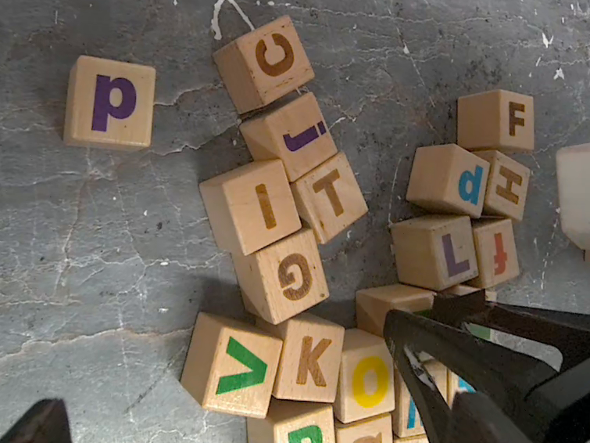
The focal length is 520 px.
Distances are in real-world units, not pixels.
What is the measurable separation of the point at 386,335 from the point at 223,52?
14.0 centimetres

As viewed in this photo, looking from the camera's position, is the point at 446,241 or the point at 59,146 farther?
the point at 446,241

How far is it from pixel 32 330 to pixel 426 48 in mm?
247

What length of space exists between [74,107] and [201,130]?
66mm

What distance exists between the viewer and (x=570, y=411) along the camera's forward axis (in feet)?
0.576

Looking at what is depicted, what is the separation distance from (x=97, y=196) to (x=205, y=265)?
2.22 inches

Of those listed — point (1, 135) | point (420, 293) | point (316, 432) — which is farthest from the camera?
point (420, 293)

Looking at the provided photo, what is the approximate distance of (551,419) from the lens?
17.1cm

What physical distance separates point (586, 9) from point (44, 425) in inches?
16.81

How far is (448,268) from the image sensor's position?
0.278m

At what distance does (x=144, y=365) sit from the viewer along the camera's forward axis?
0.230 m

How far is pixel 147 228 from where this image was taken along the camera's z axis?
0.228 meters

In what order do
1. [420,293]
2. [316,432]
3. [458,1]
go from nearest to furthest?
[316,432] < [420,293] < [458,1]

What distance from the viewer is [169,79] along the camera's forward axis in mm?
228

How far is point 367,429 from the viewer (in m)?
0.254

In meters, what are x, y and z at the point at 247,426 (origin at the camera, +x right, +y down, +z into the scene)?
(-0.023, 0.084, 0.252)

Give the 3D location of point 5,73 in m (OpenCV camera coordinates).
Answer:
(-0.116, -0.055, 0.195)

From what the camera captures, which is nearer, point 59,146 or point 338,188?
point 59,146

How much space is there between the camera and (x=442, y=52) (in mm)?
312

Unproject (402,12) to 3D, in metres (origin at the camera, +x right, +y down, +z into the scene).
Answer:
(0.061, -0.114, 0.296)

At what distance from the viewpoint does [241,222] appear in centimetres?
21.8

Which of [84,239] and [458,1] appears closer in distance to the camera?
[84,239]

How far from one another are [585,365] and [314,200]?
112 mm
